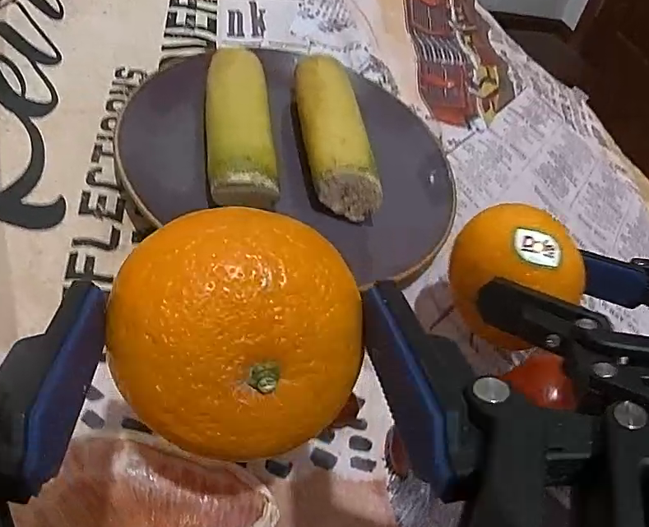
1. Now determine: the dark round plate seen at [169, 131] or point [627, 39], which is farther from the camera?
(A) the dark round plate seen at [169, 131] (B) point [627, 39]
(B) point [627, 39]
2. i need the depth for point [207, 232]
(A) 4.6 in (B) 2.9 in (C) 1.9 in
(A) 4.6 in
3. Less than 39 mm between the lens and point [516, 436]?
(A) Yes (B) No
(B) No
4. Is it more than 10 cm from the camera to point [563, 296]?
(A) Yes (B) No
(A) Yes
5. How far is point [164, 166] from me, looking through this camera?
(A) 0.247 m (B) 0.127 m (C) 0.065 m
(A) 0.247 m
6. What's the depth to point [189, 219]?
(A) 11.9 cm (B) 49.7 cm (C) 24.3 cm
(A) 11.9 cm
